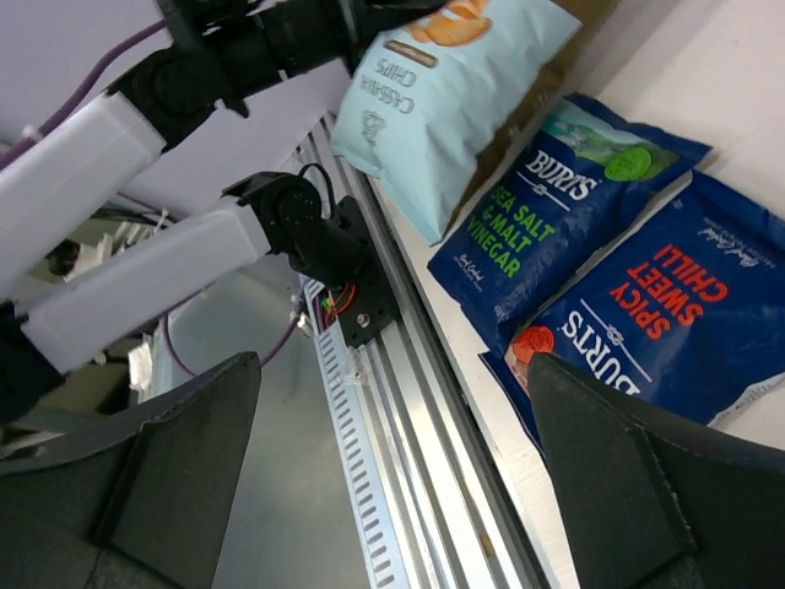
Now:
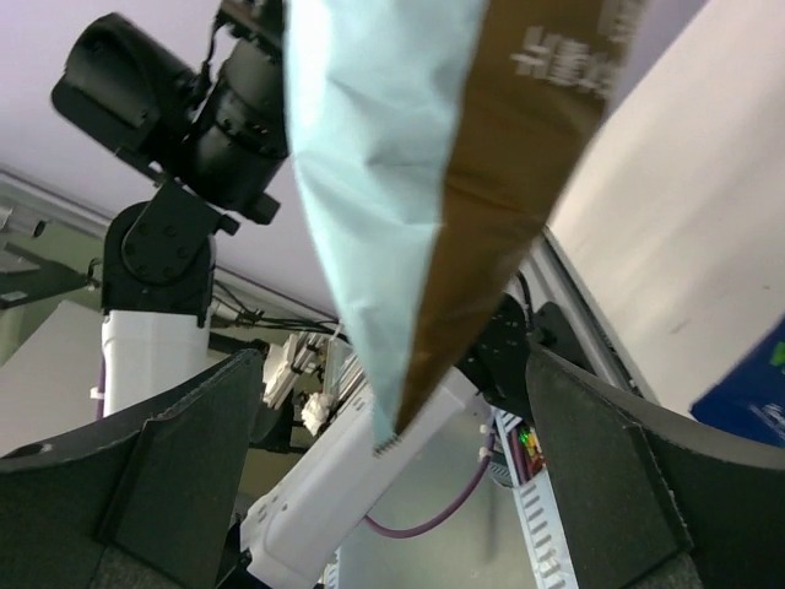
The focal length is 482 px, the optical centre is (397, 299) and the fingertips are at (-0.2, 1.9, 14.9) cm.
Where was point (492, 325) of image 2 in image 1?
[293, 201]
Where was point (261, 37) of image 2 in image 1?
out of view
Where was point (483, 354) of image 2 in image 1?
[287, 223]
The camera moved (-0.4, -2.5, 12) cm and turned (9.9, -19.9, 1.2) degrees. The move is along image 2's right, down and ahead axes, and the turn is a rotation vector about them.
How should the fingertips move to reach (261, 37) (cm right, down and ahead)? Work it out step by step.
Same point in image 1: out of view, so can't triangulate
Depth by eye ≈ 22.5 cm
Right of the camera ≈ -6.4 cm
Down from the camera ≈ -12.4 cm
Offset = (right, down, depth) - fingertips = (-6.4, -12.4, 22.5) - (-0.2, 1.9, 14.9) = (-6.2, -14.3, 7.6) cm
Is that point where the fingertips would close? no
